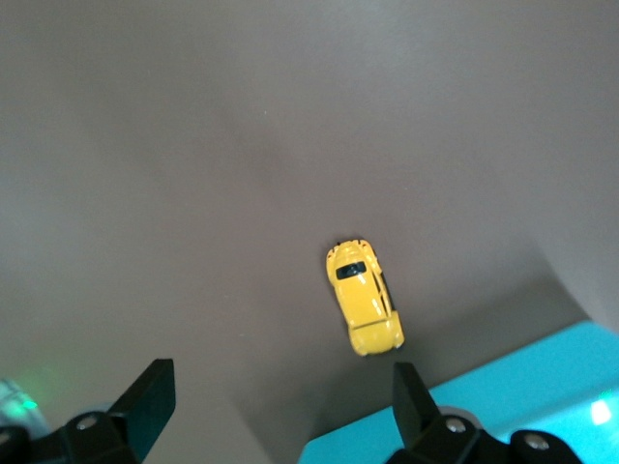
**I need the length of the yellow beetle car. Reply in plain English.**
It comes to about 4.1 in.

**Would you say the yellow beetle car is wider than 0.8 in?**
Yes.

